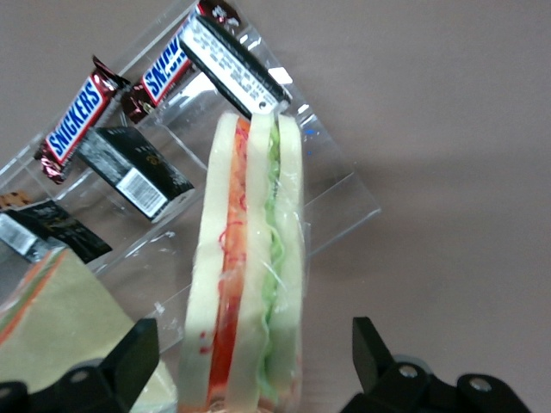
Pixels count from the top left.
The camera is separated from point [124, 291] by 16 inches.
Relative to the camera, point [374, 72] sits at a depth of 13 inches.
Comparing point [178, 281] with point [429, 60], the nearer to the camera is point [429, 60].
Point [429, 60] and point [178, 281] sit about 14 inches from each other.
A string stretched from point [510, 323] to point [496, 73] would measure 11 inches.
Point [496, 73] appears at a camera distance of 12 inches.
